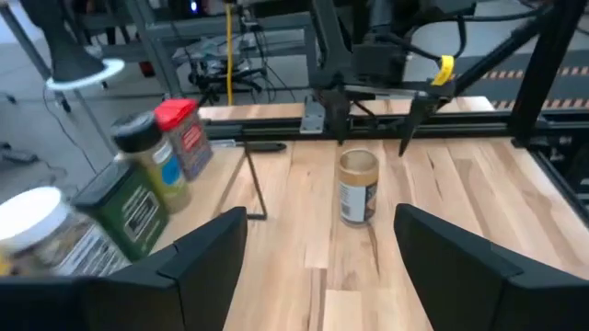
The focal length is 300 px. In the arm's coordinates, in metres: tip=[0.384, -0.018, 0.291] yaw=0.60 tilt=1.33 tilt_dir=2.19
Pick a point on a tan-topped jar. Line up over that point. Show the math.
Tan-topped jar: pixel (358, 187)
Where the gripper would land: below the picture
Gap right in the picture ~ 0.058 m
Gap up in the picture ~ 0.253 m
Picture right, in the arm's axes = (cos(yaw), sin(yaw)) = (cos(0.60), sin(0.60)) = (0.825, 0.565)
Picture up, in the arm's axes = (-sin(yaw), cos(yaw)) = (-0.565, 0.825)
Move = gap right * picture right + gap up * picture up = 0.058 * (0.825, 0.565) + 0.253 * (-0.565, 0.825) = (-0.095, 0.241) m
New position = tip + move = (0.384, -0.018) + (-0.095, 0.241) = (0.289, 0.223) m
Length of the move = sqrt((-0.095)**2 + 0.241**2) = 0.259 m
Already lined up (within 0.02 m)? 0.259 >= 0.02, so no
